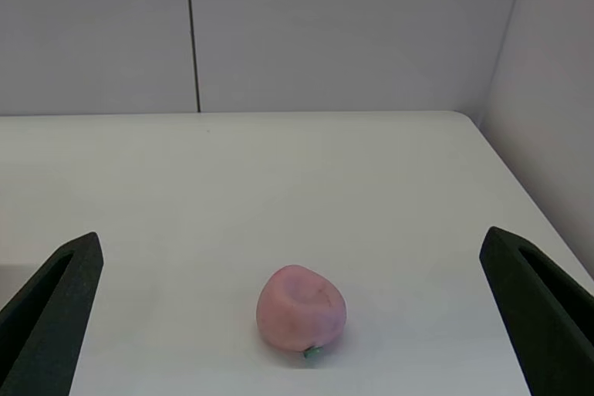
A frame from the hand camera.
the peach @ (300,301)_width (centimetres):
5.8
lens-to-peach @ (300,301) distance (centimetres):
31.9
